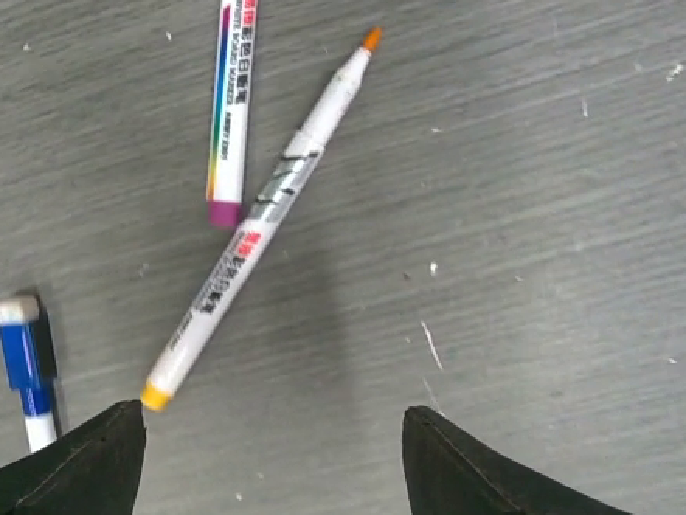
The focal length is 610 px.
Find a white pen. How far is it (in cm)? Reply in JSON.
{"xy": [300, 158], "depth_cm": 18.0}
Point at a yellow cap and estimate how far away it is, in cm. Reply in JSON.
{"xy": [155, 399], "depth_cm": 20.1}
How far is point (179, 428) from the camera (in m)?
0.213
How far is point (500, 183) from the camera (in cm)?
18.4
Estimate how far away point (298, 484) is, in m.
0.213
